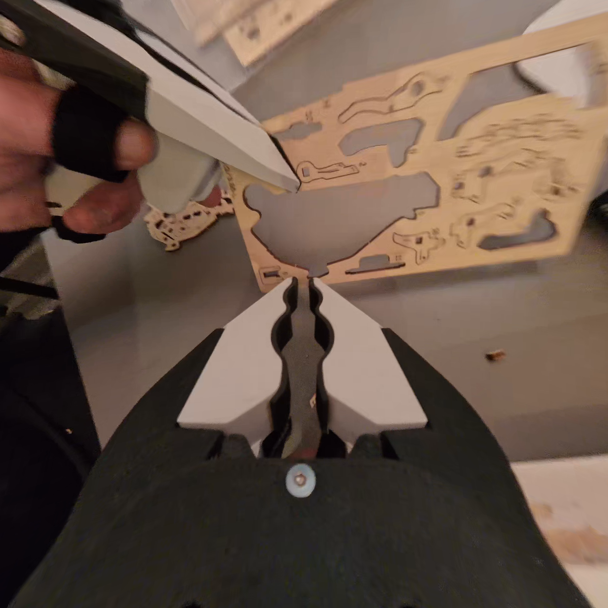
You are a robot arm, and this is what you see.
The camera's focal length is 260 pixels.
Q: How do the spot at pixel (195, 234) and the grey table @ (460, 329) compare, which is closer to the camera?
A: The grey table @ (460, 329).
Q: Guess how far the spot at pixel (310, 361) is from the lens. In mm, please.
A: 168 mm.
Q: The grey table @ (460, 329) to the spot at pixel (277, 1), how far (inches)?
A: 12.0 in.
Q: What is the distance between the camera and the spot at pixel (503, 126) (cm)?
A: 10.3 cm.
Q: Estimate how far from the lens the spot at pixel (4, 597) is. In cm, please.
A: 15.1 cm.
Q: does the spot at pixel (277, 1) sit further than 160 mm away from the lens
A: Yes.
